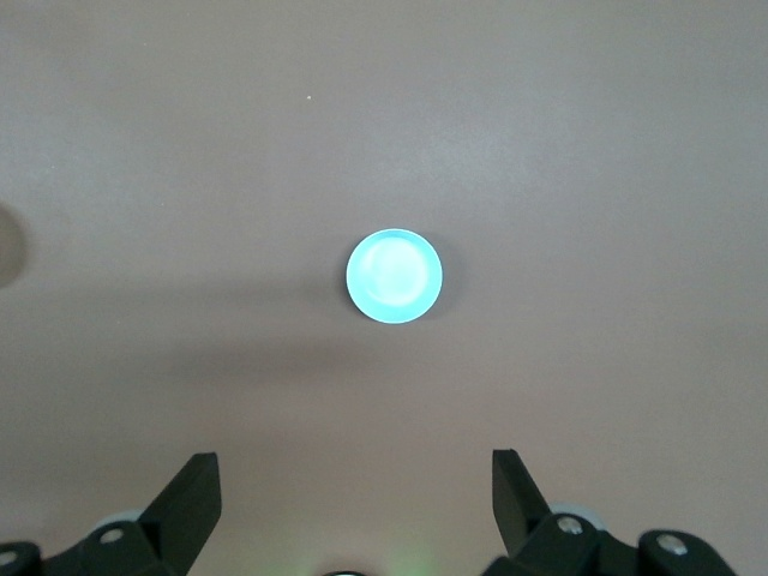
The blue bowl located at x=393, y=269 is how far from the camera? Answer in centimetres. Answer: It's 60 centimetres away.
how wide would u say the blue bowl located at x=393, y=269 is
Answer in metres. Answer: I'd say 0.12 metres.
